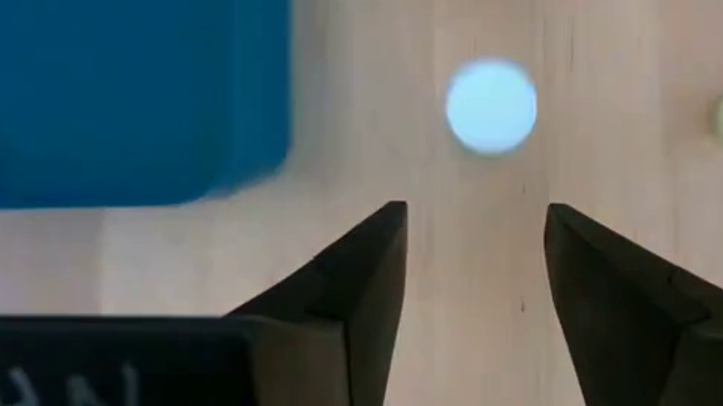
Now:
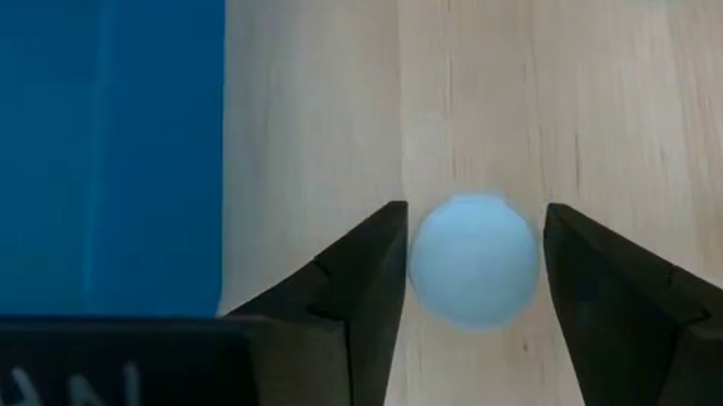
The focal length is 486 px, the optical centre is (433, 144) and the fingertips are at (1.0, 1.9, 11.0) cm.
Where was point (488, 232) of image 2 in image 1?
[500, 87]
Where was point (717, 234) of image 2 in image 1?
[677, 112]
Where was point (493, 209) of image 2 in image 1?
[505, 72]
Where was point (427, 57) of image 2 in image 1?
out of view
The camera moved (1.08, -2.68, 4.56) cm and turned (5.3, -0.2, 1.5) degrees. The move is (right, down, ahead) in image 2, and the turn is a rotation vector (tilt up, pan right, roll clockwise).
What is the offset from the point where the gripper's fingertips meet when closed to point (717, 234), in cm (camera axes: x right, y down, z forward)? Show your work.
Match in image 1: (677, 112)
Lens distortion: small
With the camera's turn undone = (677, 112) rotated by (-5.3, 0.2, -1.5) degrees = (678, 151)
Disparity in y = 151 - 234 = -83 px
Pixels from centre = 151 - 144 = 7 px
Depth = (focal length * move down - pixels from centre * move ahead) / disparity = (486 * (-2.68) - 7 * 4.56) / (-83) = (-1302.48 - 31.92) / (-83) = -1334.4 / (-83) = 16.1 cm
Right of the camera = (x - centre x) * depth / focal length = (717 - 433) * 16.1 / 486 = 9.4 cm
Down from the camera = (y - centre y) * depth / focal length = (234 - 144) * 16.1 / 486 = 3.0 cm
From the fingertips = (right, down, depth) - fingertips = (9.4, 3.0, 16.1) - (1.0, 1.9, 11.0) = (8.4, 1.1, 5.1) cm
Is that point where the fingertips would close? no
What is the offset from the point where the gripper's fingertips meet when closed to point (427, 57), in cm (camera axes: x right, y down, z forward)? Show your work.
Match in image 1: out of view, so can't triangulate
Depth ≈ 17.2 cm
Right of the camera = (x - centre x) * depth / focal length = (427 - 433) * 17.2 / 486 = -0.2 cm
Down from the camera = (y - centre y) * depth / focal length = (57 - 144) * 17.2 / 486 = -3.1 cm
From the fingertips = (right, down, depth) - fingertips = (-0.2, -3.1, 17.2) - (1.0, 1.9, 11.0) = (-1.2, -5.0, 6.2) cm
Is that point where the fingertips would close? no
